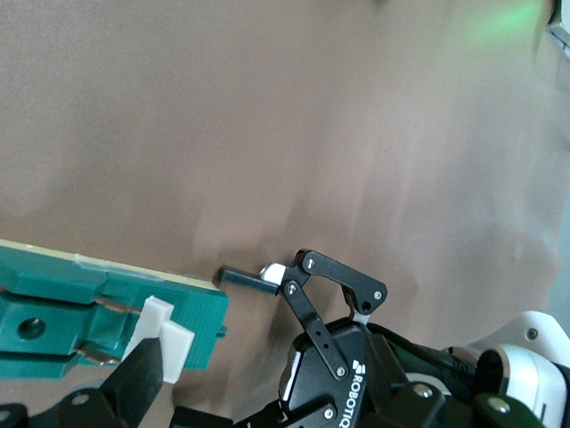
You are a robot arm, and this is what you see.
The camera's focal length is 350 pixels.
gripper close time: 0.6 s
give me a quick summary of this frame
A black Robotiq gripper with its fingers open is at the bottom, near a teal-green part on the left, over a plain brownish surface.

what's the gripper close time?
0.6 s

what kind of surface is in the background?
It's a plain brownish, slightly wrinkled surface with a soft sheen.

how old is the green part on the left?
can't tell from a photo

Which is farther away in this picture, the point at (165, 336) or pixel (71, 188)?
Pixel (71, 188).

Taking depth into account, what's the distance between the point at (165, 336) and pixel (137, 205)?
About 3 inches.

